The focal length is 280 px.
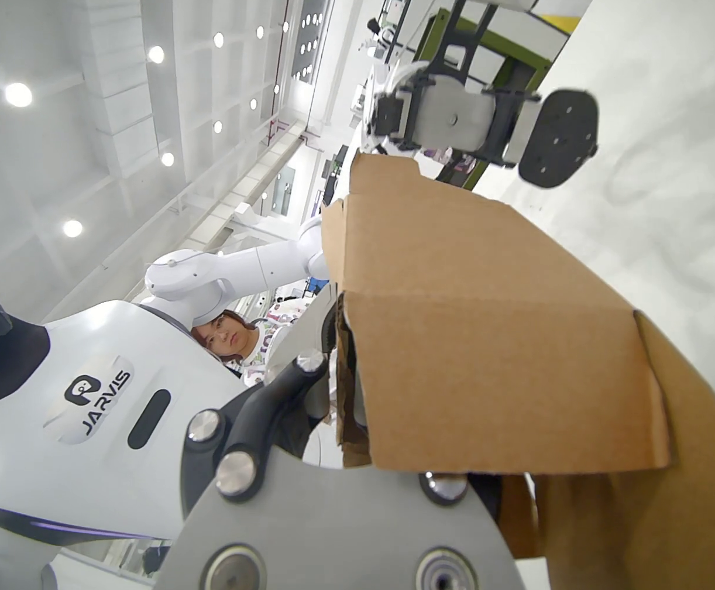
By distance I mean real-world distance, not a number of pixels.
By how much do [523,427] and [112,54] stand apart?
210.51 inches

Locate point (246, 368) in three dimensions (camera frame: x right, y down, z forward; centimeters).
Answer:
(-38.5, 25.2, 97.0)

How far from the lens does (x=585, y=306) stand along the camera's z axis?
71mm

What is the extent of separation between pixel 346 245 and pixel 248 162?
7.23 m

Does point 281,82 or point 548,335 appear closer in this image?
point 548,335

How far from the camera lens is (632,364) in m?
0.07

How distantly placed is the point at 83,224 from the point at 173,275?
15.661ft

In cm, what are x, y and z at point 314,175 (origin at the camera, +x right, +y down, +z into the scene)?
(-97.7, -269.7, 611.8)

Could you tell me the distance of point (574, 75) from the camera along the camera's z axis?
13.10 inches

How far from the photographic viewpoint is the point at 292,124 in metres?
6.38

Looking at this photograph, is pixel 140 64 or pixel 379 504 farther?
pixel 140 64

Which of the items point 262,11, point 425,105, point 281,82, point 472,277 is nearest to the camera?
point 472,277

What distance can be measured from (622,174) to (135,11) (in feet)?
18.16

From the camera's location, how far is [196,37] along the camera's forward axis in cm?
387.9

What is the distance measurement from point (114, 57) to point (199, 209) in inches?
104.03

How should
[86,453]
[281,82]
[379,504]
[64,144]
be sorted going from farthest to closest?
[281,82]
[64,144]
[86,453]
[379,504]

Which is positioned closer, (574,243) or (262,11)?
(574,243)

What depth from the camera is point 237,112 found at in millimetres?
5474

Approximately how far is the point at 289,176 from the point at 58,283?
4447 mm

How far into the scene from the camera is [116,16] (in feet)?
9.43

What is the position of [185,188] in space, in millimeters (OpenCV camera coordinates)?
(-3224, -1993, 4990)

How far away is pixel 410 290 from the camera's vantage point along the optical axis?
0.230ft

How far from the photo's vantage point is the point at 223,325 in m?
0.95
